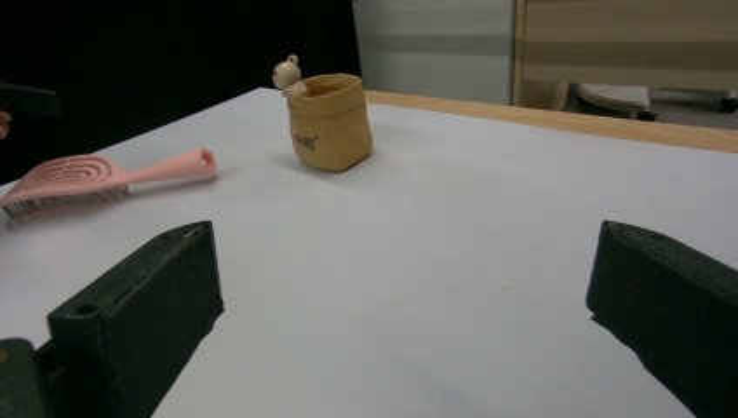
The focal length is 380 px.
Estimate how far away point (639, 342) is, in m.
0.071
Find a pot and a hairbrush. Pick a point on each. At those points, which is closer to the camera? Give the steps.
Pot: pixel (328, 122), depth ≈ 34.4 cm
Hairbrush: pixel (105, 178), depth ≈ 39.2 cm
Comparison: 34.4 < 39.2
Closer to the camera: pot
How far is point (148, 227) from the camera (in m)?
0.342
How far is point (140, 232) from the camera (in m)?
0.337
